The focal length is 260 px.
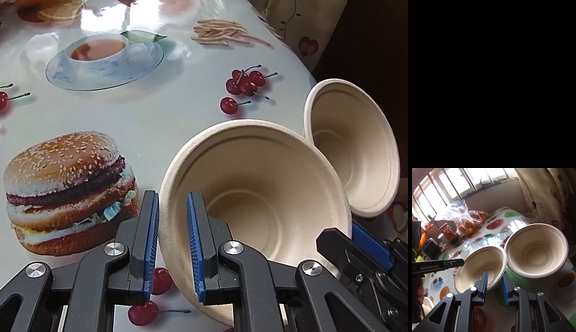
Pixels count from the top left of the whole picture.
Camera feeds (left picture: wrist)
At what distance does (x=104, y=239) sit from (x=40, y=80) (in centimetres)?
13.8

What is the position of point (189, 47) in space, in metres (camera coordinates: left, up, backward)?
(0.013, 0.118, -0.239)

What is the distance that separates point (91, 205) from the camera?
0.526 ft

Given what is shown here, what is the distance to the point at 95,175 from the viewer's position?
0.168m

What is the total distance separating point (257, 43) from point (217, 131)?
0.171 meters

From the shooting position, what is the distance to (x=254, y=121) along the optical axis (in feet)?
0.547

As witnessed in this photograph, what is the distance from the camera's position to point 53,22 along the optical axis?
0.195m

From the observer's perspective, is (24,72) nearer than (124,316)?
No

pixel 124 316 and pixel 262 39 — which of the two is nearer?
pixel 124 316

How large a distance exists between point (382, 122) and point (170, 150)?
22.1 cm

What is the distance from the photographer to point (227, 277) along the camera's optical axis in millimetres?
78

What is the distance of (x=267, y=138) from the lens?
6.77 inches

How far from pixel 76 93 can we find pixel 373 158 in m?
0.293

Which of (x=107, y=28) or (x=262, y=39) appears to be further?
(x=262, y=39)

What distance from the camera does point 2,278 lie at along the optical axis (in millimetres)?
119

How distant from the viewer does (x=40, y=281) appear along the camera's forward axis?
6.1cm

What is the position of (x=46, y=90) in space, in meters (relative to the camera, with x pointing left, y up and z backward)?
(0.126, 0.059, -0.172)
